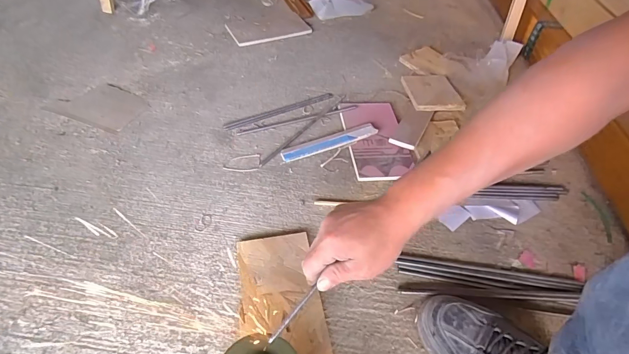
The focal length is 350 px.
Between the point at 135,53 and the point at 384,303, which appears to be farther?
the point at 135,53

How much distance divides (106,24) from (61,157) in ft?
1.837

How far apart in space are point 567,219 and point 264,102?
63.7cm

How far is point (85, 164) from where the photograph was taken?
2.122ft

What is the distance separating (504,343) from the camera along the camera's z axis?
0.415 m

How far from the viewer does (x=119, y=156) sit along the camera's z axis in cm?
66.3

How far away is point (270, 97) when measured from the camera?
32.03 inches

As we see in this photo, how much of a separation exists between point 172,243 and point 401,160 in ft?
1.416

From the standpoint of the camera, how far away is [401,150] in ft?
2.278

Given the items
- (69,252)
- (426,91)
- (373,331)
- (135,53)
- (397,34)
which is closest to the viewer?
(373,331)

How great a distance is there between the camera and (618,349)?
25.9cm

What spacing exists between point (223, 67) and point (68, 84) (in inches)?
13.89

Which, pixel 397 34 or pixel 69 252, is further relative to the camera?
pixel 397 34

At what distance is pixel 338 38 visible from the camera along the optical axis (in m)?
1.040

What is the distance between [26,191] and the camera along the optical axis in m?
0.599

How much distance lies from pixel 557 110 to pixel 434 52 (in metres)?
0.738

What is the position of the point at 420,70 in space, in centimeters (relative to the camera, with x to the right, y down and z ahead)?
(27.3, -27.3, 90.3)

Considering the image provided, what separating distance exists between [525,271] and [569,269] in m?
0.075

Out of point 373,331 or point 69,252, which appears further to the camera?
point 69,252

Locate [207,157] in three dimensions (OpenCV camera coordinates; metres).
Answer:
(-0.206, -0.038, 0.675)

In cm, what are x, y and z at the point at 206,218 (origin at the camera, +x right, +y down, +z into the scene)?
(-17.8, 6.8, 58.0)

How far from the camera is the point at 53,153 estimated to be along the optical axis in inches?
26.13

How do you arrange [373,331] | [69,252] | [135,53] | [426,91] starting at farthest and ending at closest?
[135,53]
[426,91]
[69,252]
[373,331]
